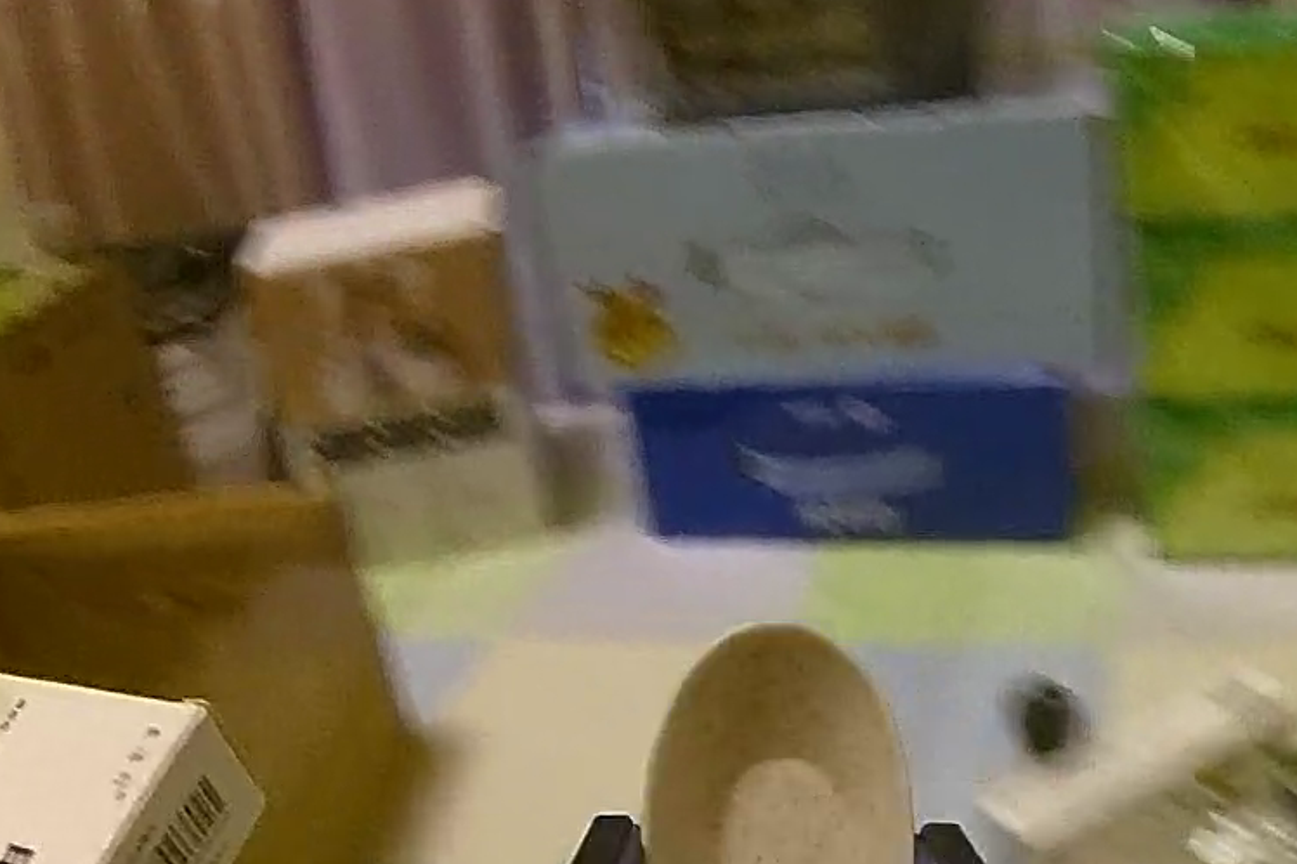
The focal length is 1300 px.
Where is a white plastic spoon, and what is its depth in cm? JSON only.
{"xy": [774, 795], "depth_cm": 14.9}
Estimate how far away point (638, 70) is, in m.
0.599
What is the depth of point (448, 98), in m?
1.644
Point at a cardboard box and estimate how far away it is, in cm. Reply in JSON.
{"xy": [956, 231], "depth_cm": 56.9}
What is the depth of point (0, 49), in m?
1.669
